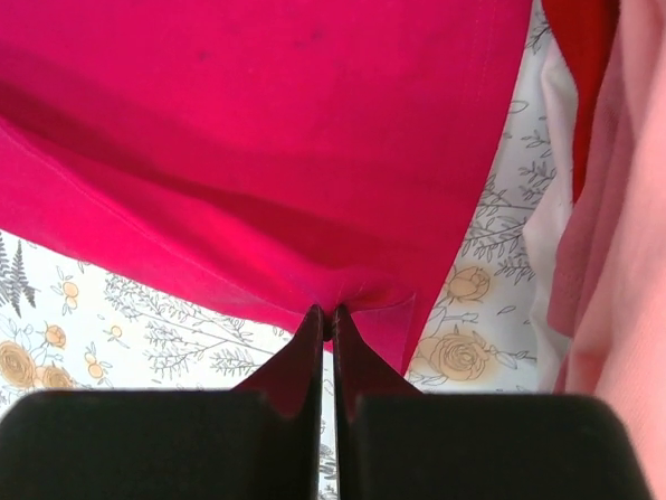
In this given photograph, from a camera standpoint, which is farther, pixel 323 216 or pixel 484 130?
pixel 323 216

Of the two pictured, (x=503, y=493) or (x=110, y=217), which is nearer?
(x=503, y=493)

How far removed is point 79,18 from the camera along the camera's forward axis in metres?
0.24

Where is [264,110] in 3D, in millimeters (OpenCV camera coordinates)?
(-34, -69, 219)

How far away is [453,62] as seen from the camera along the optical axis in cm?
18.8

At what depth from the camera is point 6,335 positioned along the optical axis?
32.7 cm

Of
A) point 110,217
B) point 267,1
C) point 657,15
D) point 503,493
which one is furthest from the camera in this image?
point 110,217

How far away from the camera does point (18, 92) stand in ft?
0.85

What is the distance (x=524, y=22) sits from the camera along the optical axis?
0.18 metres

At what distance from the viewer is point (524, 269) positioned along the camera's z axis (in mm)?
202

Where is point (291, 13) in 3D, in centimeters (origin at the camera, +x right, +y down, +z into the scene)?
(-1.9, -10.9, 20.3)

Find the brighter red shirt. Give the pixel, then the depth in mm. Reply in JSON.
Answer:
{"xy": [584, 63], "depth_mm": 138}

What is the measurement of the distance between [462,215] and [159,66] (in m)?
0.17

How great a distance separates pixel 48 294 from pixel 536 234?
0.31 meters

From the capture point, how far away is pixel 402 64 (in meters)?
0.19

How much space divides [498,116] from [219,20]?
0.459ft

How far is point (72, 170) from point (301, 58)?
0.16m

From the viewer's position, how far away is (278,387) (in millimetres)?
79
